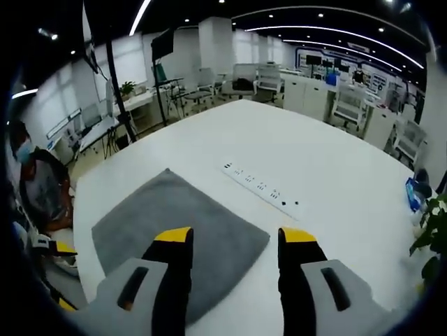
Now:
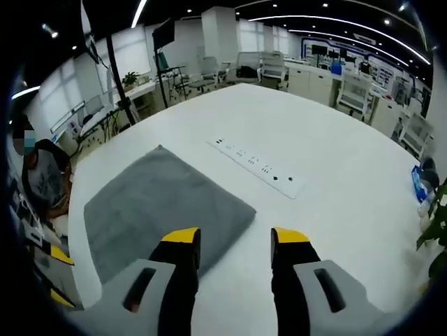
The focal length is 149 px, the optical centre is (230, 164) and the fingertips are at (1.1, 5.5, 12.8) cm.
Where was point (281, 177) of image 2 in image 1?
[289, 202]
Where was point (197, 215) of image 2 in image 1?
[212, 243]
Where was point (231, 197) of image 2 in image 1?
[245, 223]
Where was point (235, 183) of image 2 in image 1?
[247, 210]
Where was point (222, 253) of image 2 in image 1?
[237, 281]
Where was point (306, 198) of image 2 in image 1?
[310, 219]
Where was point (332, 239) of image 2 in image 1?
[333, 253]
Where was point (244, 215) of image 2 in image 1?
[257, 241]
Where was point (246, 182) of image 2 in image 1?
[258, 208]
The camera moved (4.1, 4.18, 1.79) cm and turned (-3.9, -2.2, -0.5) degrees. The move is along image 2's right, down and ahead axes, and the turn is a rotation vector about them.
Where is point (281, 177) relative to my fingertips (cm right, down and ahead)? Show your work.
Same point in image 1: (289, 202)
Lens distortion: too large to triangulate
Estimated depth ≈ 31.8 cm
Right of the camera ≈ 11.4 cm
Down from the camera ≈ 3.0 cm
From the fingertips = (right, down, depth) - fingertips = (11.4, 3.0, 31.8) - (1.1, 5.5, 12.8) = (10.3, -2.5, 19.0) cm
Between the fingers? no
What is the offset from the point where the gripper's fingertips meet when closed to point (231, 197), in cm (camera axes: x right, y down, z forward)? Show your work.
Same point in image 1: (245, 223)
Lens distortion: small
With the camera's turn undone = (245, 223) rotated by (3.9, 2.2, 0.5) degrees = (250, 212)
Shift in x = 250 - 231 = 19 px
Pixels from centre = 250 - 230 = 20 px
Depth = (focal length × move right - pixels from centre × move ahead) / shift = (149 × 4.1 - 20 × 1.79) / 19 = (610.9 - 35.8) / 19 = 575.1 / 19 = 30.3 cm
Right of the camera = (x - centre x) × depth / focal length = (231 - 230) × 30.3 / 149 = 0.2 cm
Down from the camera = (y - centre y) × depth / focal length = (197 - 164) × 30.3 / 149 = 6.7 cm
From the fingertips = (right, down, depth) - fingertips = (0.2, 6.7, 30.3) - (1.1, 5.5, 12.8) = (-0.9, 1.2, 17.5) cm
Between the fingers? no
